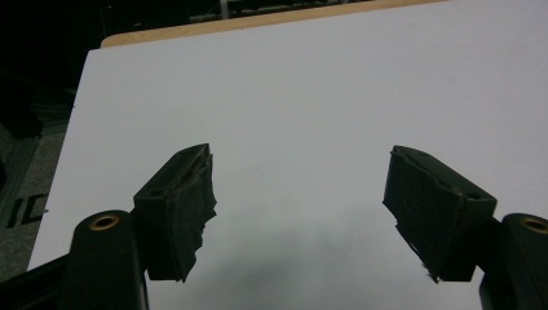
Estimate the camera's range to the spot at pixel <233, 274>. Round it. Tell me briefly.
The depth of the spot at pixel <233, 274> is 16 cm.
Estimate the camera's range to the spot at pixel <181, 58>. Round it. Tell me briefly.
The depth of the spot at pixel <181, 58> is 34 cm.
Estimate the camera's range to the spot at pixel <104, 168>. Round it. Tell me briefly.
The depth of the spot at pixel <104, 168> is 21 cm.
